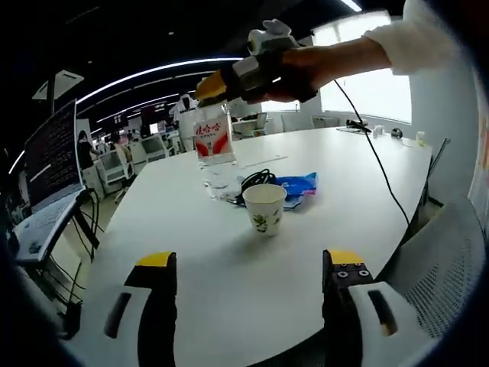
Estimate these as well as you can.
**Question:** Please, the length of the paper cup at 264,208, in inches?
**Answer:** 3.5 in.

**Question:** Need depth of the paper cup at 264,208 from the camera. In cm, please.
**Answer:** 25.0 cm.

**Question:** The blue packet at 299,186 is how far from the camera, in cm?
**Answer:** 38.6 cm.

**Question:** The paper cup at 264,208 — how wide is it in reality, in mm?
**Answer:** 62 mm.

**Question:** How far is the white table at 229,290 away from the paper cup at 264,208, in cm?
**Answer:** 13.8 cm.

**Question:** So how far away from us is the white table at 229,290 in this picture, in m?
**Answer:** 0.190 m.

